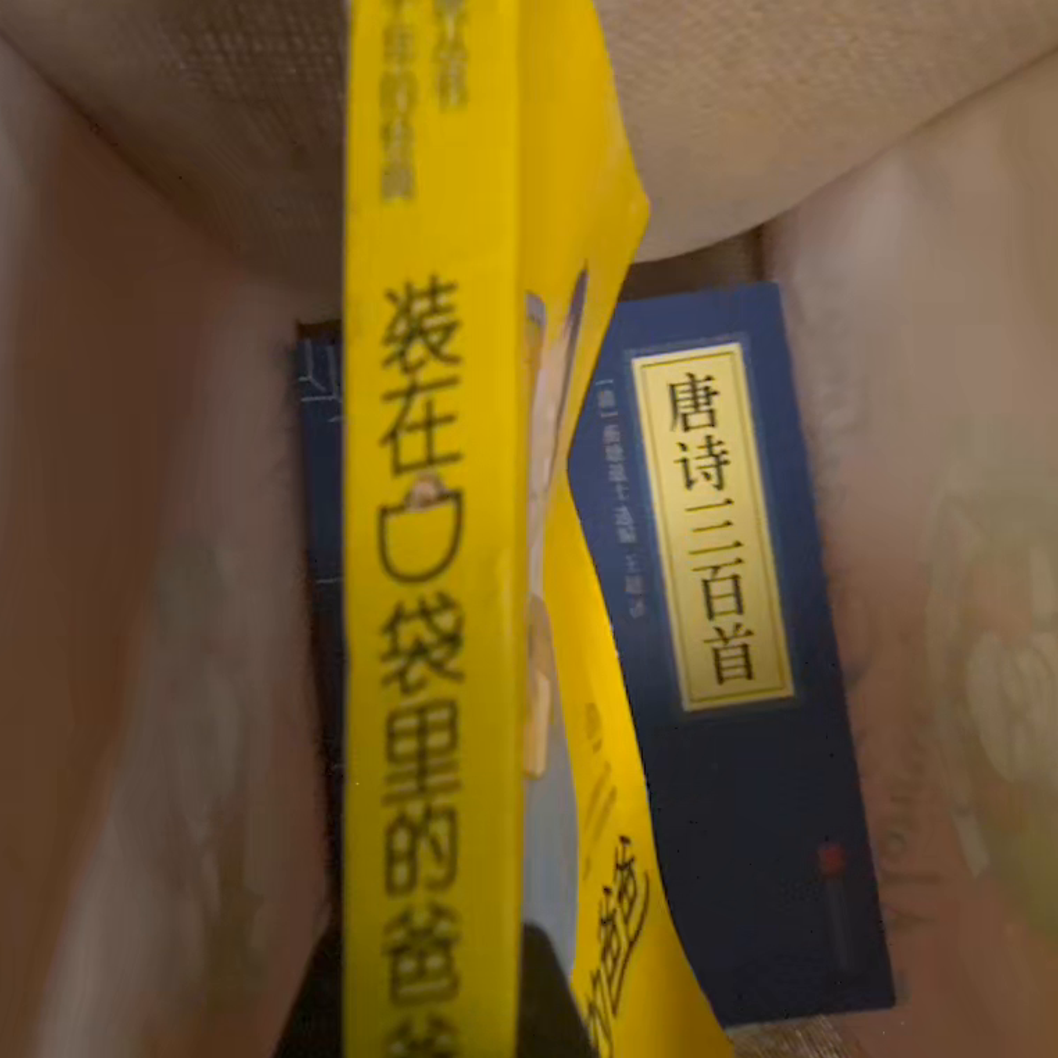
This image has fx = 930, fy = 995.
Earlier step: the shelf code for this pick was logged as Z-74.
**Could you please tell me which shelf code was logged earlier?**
Shelf code Z-74

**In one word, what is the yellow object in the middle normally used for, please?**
Reading

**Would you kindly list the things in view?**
There is a yellow book, a dark blue book, black gripper tips and brownish, fabric-like surroundings.

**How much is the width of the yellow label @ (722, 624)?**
0.027 m.

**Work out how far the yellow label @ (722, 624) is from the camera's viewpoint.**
0.218 m.

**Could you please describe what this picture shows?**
A yellow book with Chinese writing on its spine is held upright in front of a dark blue book, inside what looks like a bag or other soft-sided container.

